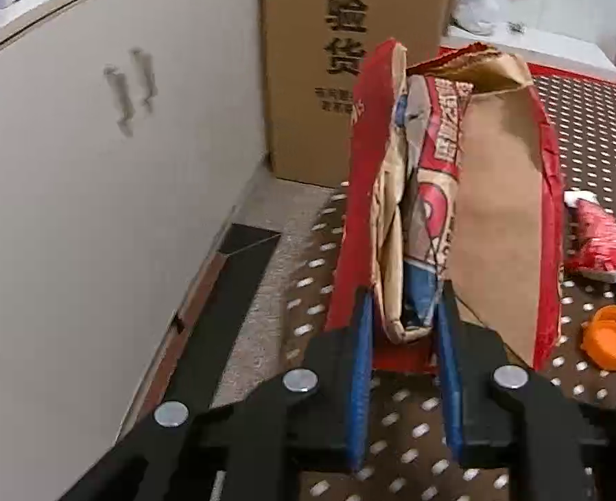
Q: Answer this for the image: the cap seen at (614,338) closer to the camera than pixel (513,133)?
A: no
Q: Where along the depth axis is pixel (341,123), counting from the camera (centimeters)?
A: approx. 112.5 centimeters
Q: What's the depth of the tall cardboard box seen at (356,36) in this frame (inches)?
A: approx. 36.5 inches
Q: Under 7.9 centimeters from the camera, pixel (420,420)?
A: no
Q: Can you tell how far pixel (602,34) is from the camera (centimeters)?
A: approx. 122.8 centimeters
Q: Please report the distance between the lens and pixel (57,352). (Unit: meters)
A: approx. 0.572 meters
